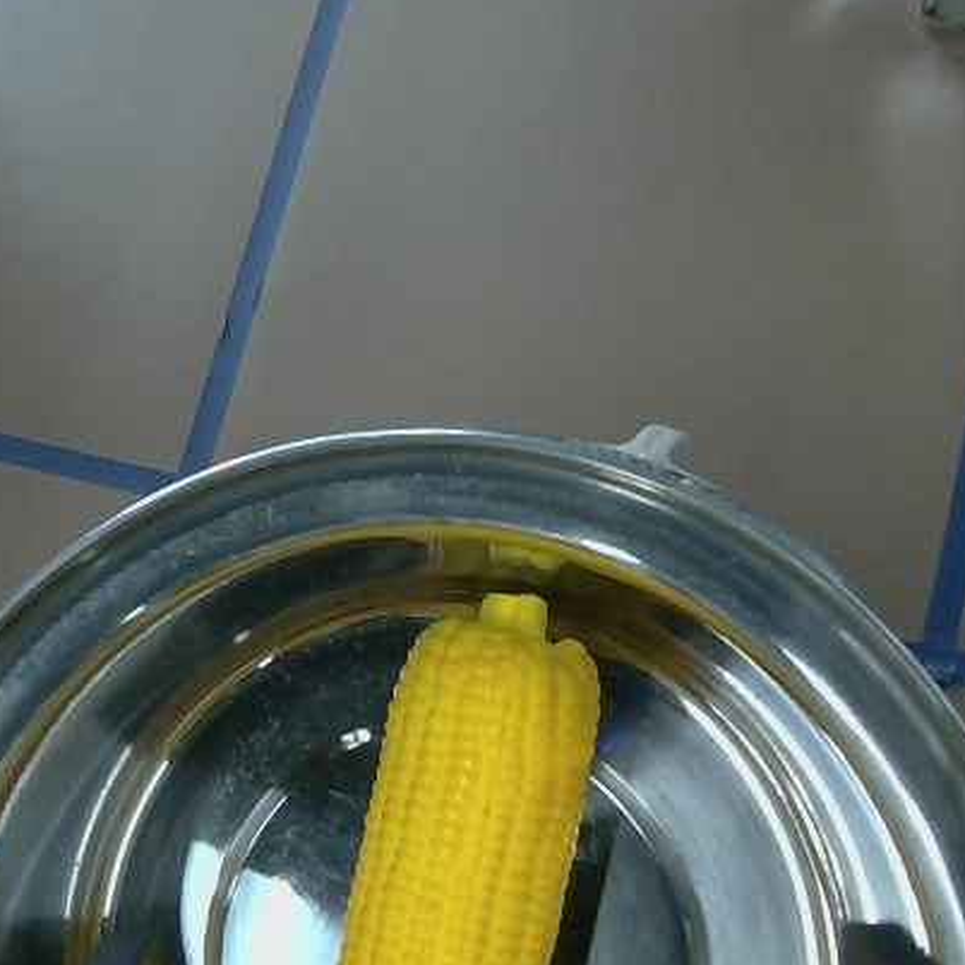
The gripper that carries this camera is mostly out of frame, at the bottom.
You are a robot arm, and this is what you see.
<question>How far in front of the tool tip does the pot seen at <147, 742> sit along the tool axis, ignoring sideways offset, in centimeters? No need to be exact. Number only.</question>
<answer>11</answer>
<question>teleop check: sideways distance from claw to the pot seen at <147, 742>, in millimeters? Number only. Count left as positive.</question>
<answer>75</answer>
